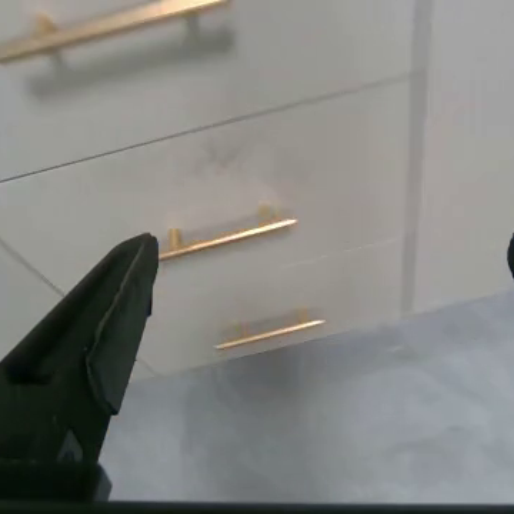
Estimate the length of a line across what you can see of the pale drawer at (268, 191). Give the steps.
Physical size: about 39.9 cm
Edges: (22, 254), (405, 157)
Size in pixels = sqrt((405 - 22)^2 + (254 - 157)^2) = 395 px
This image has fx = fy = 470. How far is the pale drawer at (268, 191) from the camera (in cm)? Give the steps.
Depth = focal length * physical size / size in pixels = 470 * 39.9 / 395 = 47.5 cm
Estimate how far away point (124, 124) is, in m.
0.376
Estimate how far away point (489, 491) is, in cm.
70.8
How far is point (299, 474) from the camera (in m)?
0.749
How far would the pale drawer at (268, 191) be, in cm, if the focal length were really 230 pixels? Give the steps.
Depth = focal length * physical size / size in pixels = 230 * 39.9 / 395 = 23.2 cm
